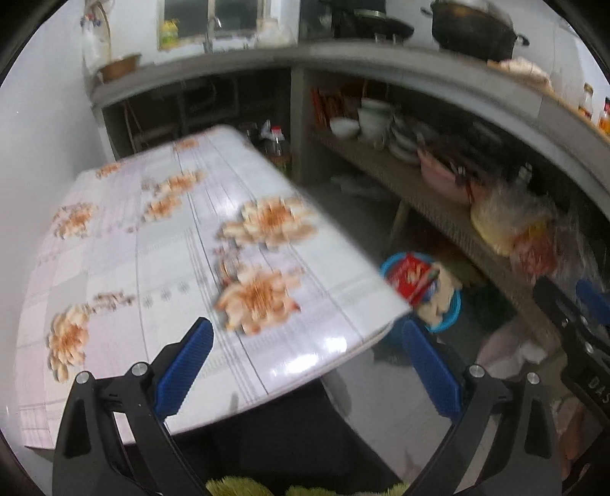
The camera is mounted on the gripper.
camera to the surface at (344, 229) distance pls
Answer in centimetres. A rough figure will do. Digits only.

104

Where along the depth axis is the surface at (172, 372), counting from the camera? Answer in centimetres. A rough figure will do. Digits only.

7

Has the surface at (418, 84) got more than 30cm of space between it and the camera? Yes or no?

Yes

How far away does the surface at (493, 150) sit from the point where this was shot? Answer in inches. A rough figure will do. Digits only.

22

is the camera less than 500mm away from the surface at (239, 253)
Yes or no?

Yes

